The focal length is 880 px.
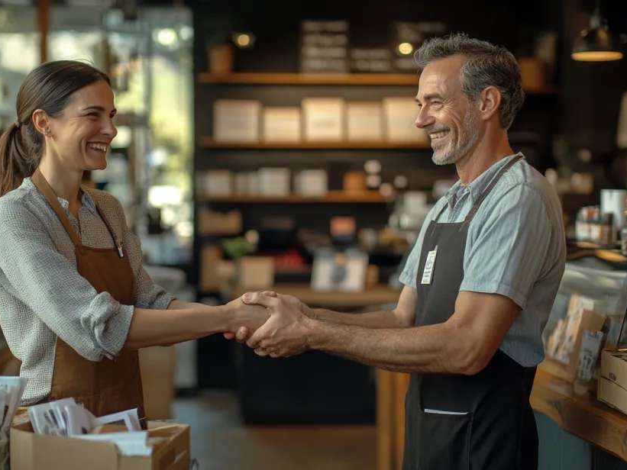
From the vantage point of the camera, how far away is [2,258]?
6.77 feet

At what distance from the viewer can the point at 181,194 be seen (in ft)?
26.5

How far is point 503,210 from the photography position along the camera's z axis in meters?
2.22

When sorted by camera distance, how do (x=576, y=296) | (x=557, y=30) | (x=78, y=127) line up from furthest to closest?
(x=557, y=30), (x=576, y=296), (x=78, y=127)

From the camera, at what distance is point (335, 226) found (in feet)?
25.7

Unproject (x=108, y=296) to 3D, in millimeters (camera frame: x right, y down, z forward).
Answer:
(-477, 143, 2046)

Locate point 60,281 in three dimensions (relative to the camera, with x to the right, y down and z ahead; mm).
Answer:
(-583, 108, 2021)

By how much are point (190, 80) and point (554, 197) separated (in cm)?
609

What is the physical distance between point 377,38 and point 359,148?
1.00 meters

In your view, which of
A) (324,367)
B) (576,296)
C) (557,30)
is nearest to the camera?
(576,296)

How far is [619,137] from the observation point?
7.00m

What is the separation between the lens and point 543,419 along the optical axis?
3.06 metres

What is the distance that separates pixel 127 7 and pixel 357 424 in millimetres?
3474

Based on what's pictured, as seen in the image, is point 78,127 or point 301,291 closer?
point 78,127

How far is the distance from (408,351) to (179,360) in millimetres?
5747

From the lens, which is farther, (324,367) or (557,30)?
(557,30)

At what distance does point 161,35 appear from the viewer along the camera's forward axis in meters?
8.09

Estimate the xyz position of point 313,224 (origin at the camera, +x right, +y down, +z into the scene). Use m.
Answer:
(0.00, -0.09, 7.92)

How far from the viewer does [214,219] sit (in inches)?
303

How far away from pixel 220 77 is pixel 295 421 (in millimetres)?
3023

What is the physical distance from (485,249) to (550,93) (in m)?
6.12

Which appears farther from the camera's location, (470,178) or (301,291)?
(301,291)

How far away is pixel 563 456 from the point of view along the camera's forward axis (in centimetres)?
288
